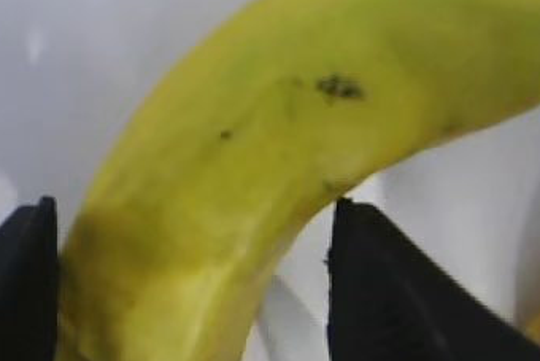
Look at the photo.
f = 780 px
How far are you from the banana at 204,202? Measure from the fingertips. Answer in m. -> Roughly 0.017 m.
